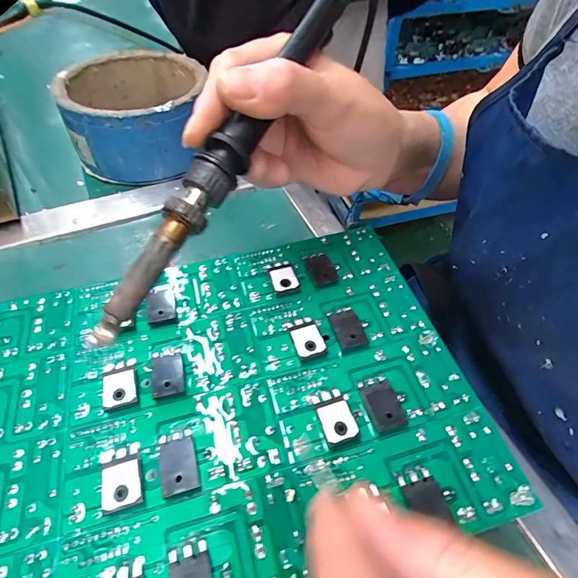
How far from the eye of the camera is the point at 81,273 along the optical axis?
28.1cm

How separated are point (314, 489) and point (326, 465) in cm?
1.1

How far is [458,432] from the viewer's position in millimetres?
174

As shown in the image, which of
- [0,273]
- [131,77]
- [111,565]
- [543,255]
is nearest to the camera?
[111,565]

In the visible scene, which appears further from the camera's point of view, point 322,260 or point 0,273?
point 0,273

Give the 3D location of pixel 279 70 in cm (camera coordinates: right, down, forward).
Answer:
(-0.4, -8.6, 15.0)

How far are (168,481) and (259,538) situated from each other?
0.04 metres

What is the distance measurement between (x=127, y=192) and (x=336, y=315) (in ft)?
0.69

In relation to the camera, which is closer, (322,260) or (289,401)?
(289,401)

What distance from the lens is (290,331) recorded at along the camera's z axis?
20.3cm

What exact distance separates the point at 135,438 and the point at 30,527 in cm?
4.8

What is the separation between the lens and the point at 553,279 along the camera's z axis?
16.6 cm

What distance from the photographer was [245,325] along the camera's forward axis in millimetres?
211

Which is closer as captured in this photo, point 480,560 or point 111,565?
point 480,560

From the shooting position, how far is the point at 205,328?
0.21m

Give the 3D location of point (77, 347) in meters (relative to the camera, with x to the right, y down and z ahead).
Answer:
(-0.112, 0.031, 0.202)

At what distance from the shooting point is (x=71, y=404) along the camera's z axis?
183mm

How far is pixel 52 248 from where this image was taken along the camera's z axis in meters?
0.28

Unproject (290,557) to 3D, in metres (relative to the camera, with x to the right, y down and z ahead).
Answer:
(0.001, 0.104, 0.146)

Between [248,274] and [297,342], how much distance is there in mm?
59

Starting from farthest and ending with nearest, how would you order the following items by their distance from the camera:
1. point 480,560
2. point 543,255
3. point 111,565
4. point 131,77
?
1. point 131,77
2. point 543,255
3. point 111,565
4. point 480,560

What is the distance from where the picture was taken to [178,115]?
11.38 inches

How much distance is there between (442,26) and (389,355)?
115.9 cm
